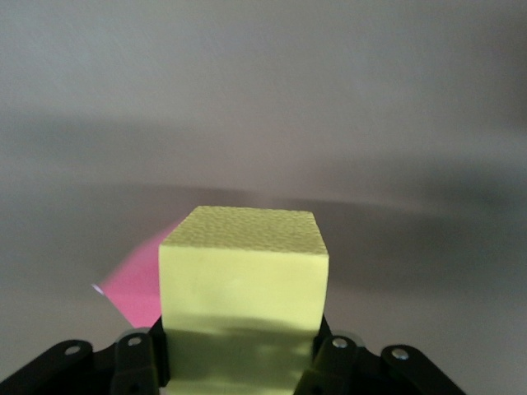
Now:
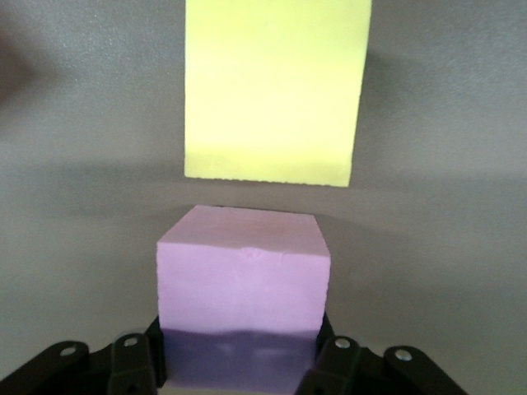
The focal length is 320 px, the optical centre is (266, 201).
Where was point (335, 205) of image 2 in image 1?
hidden
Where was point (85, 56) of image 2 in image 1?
hidden
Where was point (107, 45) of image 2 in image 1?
hidden
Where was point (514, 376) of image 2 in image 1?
out of view
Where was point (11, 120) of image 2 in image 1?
hidden
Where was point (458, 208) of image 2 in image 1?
[489, 371]
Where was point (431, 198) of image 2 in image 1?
[474, 365]
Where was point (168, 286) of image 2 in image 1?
moved
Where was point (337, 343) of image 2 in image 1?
on the gripper
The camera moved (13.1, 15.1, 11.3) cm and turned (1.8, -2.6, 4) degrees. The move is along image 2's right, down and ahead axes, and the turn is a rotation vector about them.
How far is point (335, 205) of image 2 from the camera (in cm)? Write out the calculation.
Same point in image 1: hidden, so can't triangulate
Depth by eye ≈ 17.4 cm
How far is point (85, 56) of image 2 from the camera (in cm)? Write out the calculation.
Same point in image 1: hidden, so can't triangulate
Depth by eye ≈ 16.0 cm
